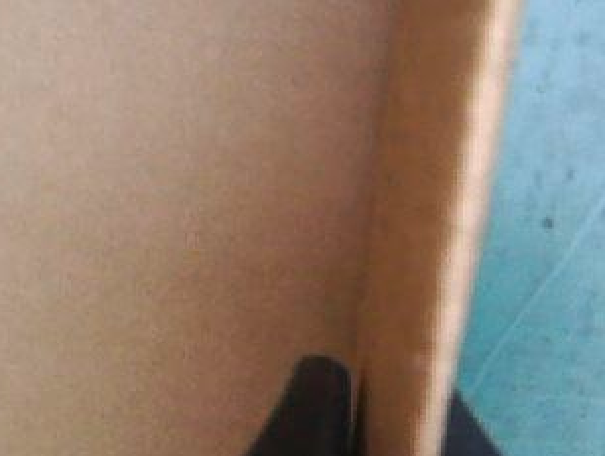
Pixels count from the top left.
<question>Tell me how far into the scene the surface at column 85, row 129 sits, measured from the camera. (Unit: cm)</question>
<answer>Depth: 15.7 centimetres.</answer>
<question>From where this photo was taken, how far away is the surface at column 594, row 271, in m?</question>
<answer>Estimated at 0.165 metres.</answer>
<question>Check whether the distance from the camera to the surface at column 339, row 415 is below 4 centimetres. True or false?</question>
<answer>false</answer>
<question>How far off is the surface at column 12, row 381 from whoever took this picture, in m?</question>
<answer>0.167 metres, roughly.</answer>
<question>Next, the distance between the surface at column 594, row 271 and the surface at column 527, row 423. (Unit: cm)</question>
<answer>2.9 centimetres</answer>
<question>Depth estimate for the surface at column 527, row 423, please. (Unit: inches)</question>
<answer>The camera is 6.7 inches from the surface at column 527, row 423.</answer>
